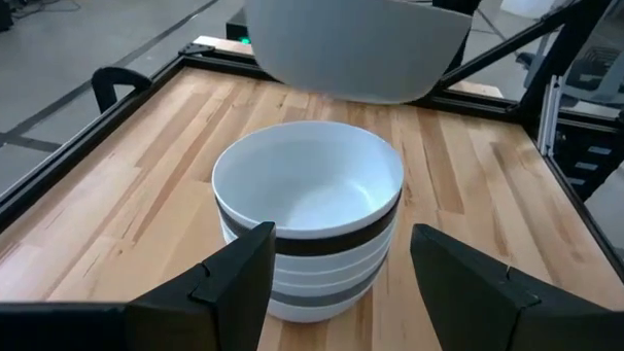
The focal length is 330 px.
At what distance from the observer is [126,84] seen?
1.969 ft

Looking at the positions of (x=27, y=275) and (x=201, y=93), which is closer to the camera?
(x=27, y=275)

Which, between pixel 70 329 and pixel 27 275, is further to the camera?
pixel 27 275

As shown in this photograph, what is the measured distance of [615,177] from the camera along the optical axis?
2258 mm

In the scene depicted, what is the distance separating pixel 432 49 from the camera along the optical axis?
19.6 centimetres

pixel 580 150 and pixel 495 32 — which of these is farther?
pixel 495 32

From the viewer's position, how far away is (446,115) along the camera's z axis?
703 millimetres

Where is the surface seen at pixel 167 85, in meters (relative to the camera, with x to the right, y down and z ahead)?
(-0.284, -0.176, 0.664)

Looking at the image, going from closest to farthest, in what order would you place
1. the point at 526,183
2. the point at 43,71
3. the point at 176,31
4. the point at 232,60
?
1. the point at 526,183
2. the point at 232,60
3. the point at 43,71
4. the point at 176,31

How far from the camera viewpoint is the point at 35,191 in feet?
1.352

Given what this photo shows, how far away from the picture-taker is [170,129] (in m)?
0.555

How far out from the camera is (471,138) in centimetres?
64.2

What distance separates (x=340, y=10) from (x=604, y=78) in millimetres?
2544

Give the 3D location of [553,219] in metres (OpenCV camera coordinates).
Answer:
(0.363, 0.066, 0.487)

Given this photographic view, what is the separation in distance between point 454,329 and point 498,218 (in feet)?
1.522

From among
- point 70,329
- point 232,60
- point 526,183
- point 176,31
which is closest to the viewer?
point 70,329

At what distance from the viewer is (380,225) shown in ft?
0.823

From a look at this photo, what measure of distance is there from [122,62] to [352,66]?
10.167 ft

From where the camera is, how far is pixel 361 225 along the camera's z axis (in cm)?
23.8

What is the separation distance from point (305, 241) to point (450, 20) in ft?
0.536

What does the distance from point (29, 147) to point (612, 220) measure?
3.340 metres

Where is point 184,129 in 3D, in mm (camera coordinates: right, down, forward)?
(-211, -77, 560)

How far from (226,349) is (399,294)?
333 mm
